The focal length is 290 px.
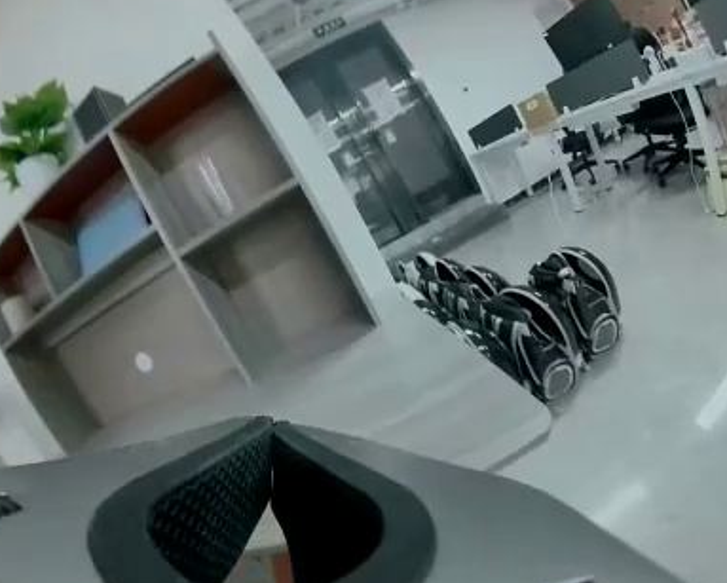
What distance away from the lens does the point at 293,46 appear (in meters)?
2.414

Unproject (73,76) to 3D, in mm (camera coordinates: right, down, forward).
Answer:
(-690, -559, 363)

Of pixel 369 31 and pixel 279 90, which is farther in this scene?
pixel 369 31

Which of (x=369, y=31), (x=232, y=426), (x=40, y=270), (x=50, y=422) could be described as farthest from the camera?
(x=369, y=31)

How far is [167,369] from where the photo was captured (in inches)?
22.82

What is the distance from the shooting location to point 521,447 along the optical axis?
0.196 meters

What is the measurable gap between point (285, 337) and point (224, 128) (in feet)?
1.538

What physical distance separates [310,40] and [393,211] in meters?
2.133

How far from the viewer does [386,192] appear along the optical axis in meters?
3.240

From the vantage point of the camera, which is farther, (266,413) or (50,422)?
(50,422)

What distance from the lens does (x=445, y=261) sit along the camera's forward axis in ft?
5.263

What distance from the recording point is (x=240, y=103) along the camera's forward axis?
47.8cm

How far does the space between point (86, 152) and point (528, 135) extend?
2911 millimetres

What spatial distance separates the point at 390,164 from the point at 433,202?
0.666 m

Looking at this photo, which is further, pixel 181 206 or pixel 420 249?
pixel 420 249

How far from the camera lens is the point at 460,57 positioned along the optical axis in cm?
291.7

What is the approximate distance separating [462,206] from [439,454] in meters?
3.518

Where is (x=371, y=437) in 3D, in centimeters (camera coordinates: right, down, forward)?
(1.2, 14.0, 26.9)

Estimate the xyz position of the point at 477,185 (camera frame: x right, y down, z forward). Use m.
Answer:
(1.385, -1.214, 3.334)

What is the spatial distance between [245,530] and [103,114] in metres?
0.656

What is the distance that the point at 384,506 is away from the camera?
57 millimetres

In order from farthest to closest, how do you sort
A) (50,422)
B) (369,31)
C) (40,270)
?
(369,31)
(50,422)
(40,270)

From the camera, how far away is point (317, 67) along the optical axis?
107.61 inches
